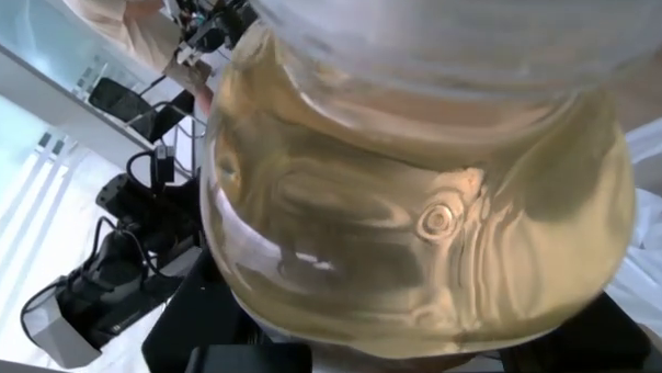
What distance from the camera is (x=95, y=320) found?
1.867 feet

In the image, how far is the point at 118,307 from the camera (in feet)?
1.869

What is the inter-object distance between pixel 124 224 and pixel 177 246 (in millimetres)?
84

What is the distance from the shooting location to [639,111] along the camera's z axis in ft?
1.637

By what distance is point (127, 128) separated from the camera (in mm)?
2773

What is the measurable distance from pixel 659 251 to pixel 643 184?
0.078 m

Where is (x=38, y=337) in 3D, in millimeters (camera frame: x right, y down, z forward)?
(-442, 229, 539)

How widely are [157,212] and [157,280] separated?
0.111 metres

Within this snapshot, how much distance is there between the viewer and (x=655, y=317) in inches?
12.22

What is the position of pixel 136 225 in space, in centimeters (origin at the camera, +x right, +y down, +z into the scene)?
(-29.5, 5.9, 54.2)

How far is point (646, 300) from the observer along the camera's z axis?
0.318m

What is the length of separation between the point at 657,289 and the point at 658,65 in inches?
15.50

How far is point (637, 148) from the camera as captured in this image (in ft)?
1.162

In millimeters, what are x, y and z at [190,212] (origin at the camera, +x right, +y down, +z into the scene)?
(-229, 42, 583)

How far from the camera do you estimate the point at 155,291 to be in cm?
57.5

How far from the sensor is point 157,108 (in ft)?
9.978
